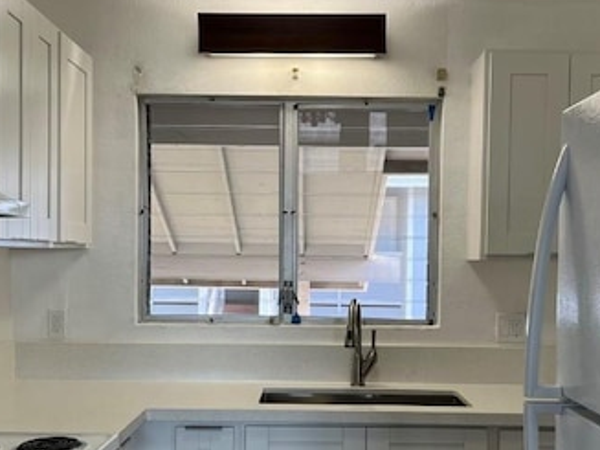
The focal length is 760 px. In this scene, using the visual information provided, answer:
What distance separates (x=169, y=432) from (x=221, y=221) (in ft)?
3.49

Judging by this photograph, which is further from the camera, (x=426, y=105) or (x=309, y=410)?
(x=426, y=105)

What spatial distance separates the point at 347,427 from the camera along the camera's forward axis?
8.16ft

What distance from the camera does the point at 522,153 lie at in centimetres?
290

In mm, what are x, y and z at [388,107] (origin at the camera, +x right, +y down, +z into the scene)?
(376, -494, 3281)

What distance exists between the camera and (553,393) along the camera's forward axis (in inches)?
52.2

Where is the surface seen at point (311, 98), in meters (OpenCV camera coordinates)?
(0.05, -0.52, 3.22)

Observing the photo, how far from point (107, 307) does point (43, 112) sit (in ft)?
3.12

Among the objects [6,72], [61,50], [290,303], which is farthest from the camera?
[290,303]

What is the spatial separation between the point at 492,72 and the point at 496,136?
24 cm

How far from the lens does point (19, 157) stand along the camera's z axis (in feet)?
7.57

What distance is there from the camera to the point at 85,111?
3.01m

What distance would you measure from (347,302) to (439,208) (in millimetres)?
553

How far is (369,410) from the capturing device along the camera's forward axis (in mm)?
2490

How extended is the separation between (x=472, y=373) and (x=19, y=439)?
1801 millimetres

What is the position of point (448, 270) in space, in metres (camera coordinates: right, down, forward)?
(0.62, 0.20, 3.16)

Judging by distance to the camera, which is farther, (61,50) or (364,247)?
(364,247)

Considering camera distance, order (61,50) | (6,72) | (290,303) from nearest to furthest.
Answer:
(6,72)
(61,50)
(290,303)

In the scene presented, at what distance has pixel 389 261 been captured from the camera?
10.7 feet

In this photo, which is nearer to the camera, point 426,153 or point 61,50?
point 61,50

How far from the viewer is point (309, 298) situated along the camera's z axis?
3246 millimetres

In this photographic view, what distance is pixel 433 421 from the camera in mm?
2459

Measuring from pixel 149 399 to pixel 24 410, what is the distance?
417mm
